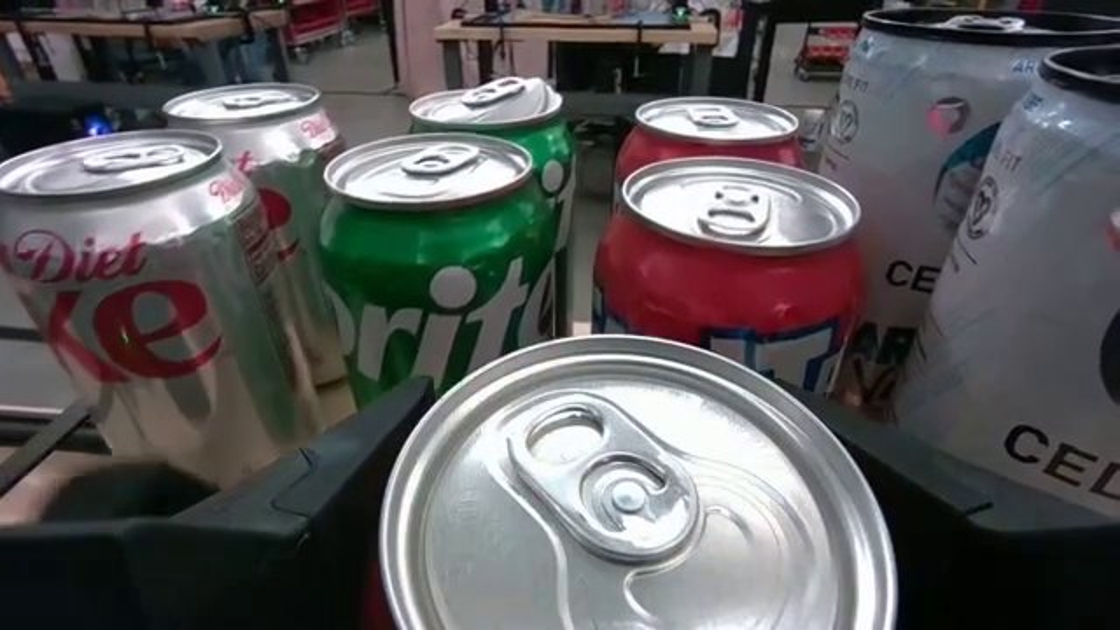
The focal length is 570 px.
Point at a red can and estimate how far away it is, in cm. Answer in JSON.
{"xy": [728, 270], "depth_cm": 11.8}
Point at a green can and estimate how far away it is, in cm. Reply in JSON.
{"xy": [438, 237], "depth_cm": 13.3}
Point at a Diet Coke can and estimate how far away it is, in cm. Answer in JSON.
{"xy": [266, 119], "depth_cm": 19.9}
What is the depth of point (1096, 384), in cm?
8.6
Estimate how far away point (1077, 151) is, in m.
0.081
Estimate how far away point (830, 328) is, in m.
0.121
